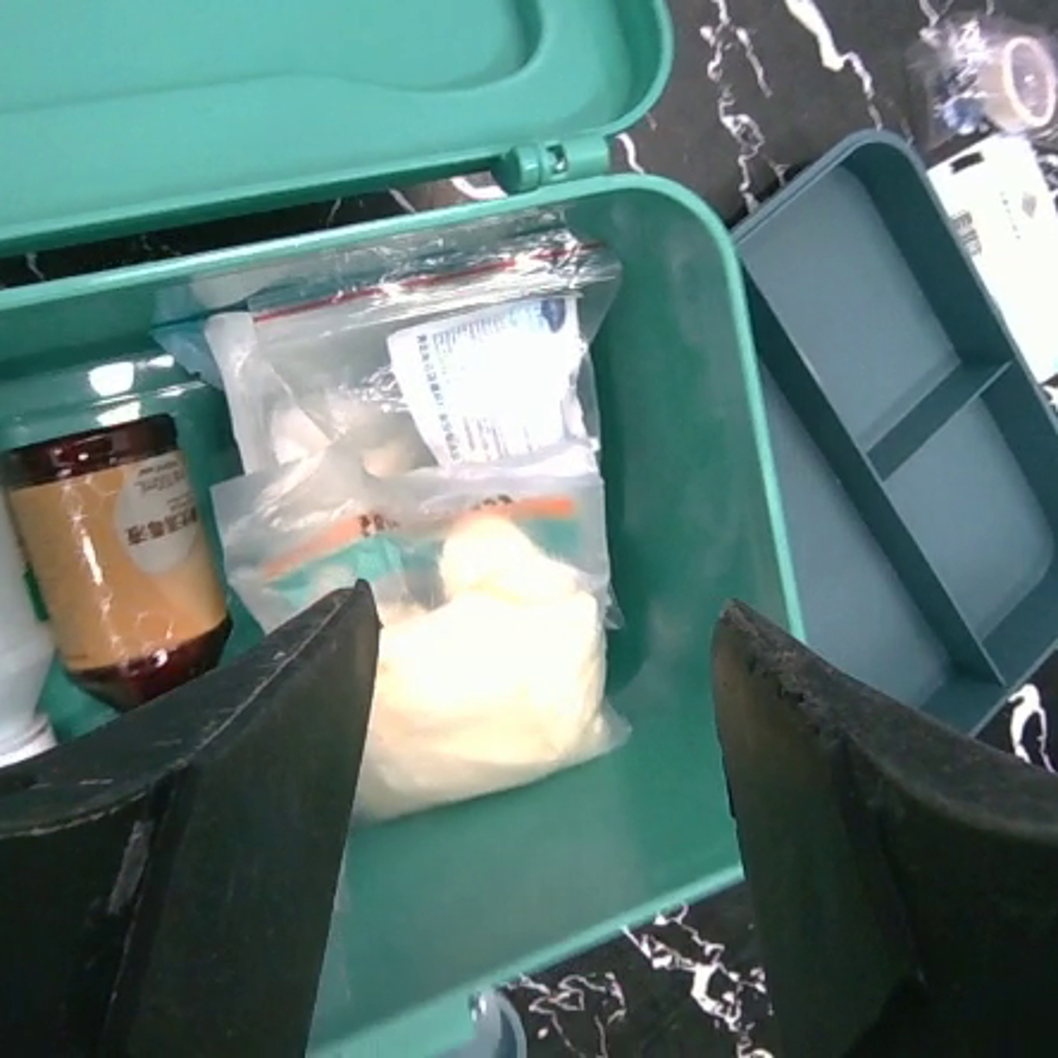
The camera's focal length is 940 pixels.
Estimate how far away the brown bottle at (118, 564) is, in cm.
22.4
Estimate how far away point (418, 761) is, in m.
0.241
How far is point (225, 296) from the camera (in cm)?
20.5
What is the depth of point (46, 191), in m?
0.162
